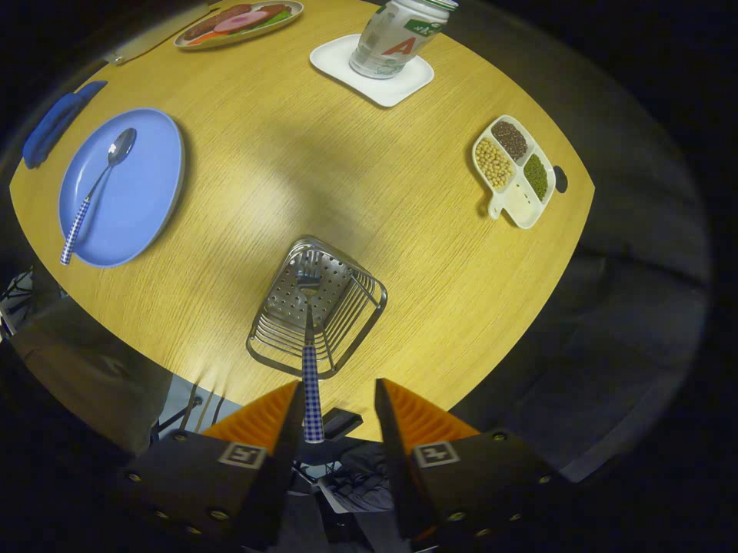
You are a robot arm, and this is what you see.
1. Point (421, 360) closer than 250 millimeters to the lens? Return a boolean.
false
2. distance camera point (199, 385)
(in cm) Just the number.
25.9
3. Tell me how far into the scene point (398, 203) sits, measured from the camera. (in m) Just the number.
0.264
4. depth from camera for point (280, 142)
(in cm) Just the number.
21.1
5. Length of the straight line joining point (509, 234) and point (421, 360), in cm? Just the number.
24.2
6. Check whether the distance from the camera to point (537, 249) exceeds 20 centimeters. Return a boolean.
true
